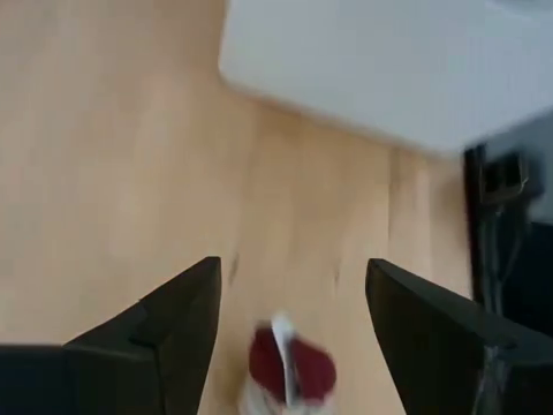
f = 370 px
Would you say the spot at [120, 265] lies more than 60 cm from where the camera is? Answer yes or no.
No.
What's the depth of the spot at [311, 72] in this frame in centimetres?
30.3 cm.
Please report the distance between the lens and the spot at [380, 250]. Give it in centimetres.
33.9 cm.
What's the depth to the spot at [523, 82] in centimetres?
27.9 cm.
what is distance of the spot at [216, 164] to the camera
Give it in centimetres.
31.2 cm.
